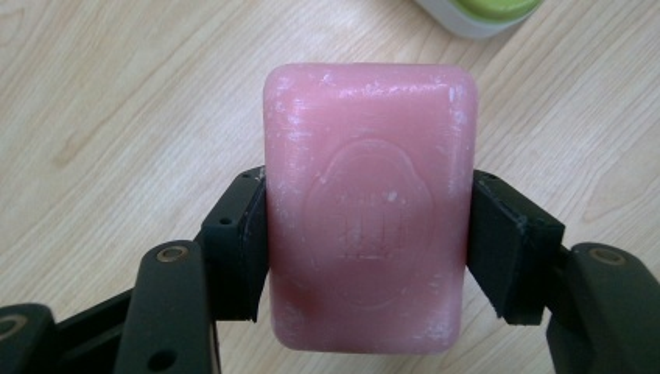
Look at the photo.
The longest measurement of the pink soap bar is around 0.066 metres.
The camera is separated from the pink soap bar by 0.070 metres.
The span of the pink soap bar from edge to edge is 0.045 metres.
